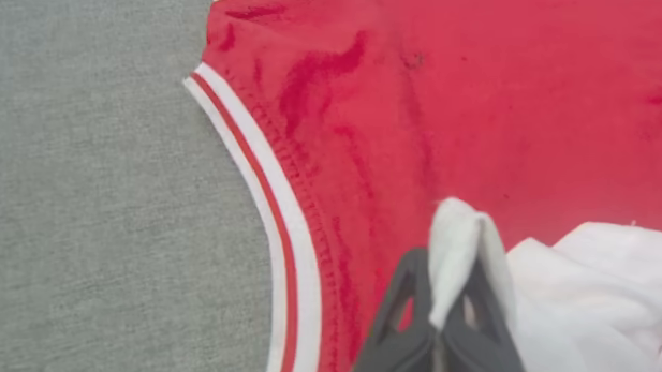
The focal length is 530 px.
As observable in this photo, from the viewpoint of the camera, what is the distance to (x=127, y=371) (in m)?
0.182

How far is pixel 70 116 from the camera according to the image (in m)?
0.250

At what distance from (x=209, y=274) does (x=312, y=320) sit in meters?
0.042

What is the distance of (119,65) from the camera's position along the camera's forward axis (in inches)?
10.61

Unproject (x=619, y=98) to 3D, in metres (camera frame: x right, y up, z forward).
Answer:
(0.144, 0.046, 0.244)

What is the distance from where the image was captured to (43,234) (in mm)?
214

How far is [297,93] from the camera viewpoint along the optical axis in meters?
0.237

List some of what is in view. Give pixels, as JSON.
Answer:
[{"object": "white sleeve", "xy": [620, 285]}]

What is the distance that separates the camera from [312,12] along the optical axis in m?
0.275

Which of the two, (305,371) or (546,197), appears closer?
(305,371)

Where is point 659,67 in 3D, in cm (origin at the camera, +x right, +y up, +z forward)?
(17.7, 6.7, 25.9)

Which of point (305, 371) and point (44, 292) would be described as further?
point (44, 292)

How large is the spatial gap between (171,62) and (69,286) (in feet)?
0.379

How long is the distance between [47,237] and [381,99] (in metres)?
0.137

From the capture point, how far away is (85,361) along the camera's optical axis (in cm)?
18.5

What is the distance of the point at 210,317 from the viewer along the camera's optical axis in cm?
19.1

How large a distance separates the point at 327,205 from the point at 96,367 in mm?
92

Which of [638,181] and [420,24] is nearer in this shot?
[638,181]
